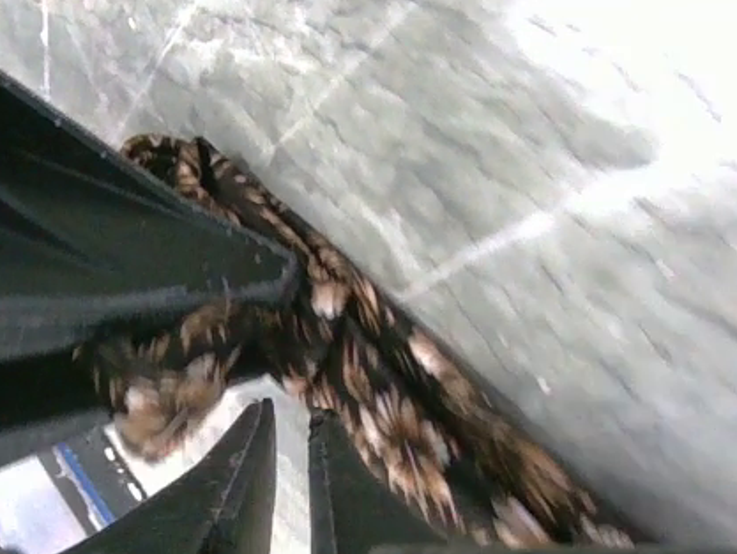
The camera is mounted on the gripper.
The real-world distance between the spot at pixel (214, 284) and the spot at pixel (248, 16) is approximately 5.3 centimetres.
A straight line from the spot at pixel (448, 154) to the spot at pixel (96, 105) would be 12.9 centimetres long.
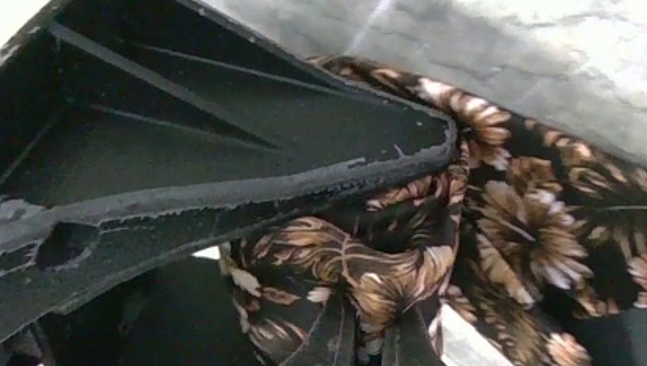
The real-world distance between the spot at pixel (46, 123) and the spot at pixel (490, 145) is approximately 8.5 centimetres.
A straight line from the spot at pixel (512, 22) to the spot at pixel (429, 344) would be 6.2 centimetres long.
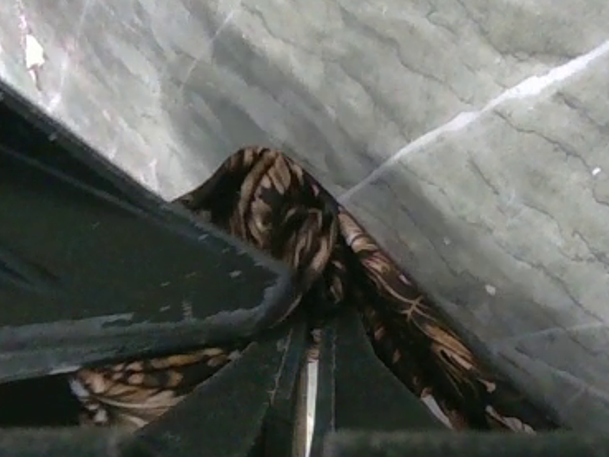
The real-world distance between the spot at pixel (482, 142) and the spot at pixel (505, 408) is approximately 4.5 centimetres.
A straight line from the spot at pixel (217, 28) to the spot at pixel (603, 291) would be 8.8 centimetres long.
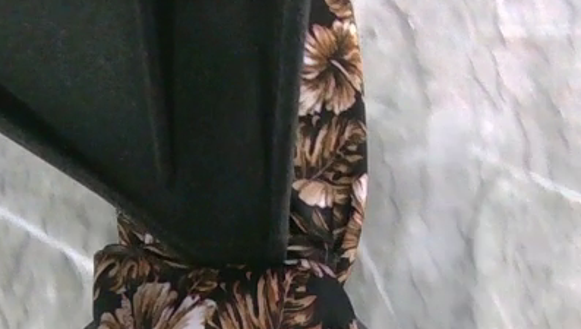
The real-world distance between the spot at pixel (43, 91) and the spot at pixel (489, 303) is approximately 11.5 centimetres.
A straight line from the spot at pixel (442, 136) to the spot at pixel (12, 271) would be 11.6 centimetres long.
